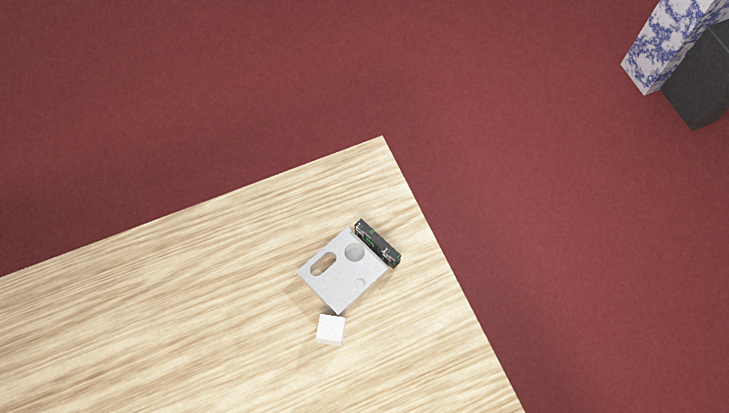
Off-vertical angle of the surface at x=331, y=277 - 90 deg
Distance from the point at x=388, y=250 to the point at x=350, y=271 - 3.3 in
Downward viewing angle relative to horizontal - 65 deg
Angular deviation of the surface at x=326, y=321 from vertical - 90 deg
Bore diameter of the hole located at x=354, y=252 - 1.6 in
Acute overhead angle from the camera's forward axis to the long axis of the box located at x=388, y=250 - 46 deg
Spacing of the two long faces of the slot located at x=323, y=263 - 1.1 in
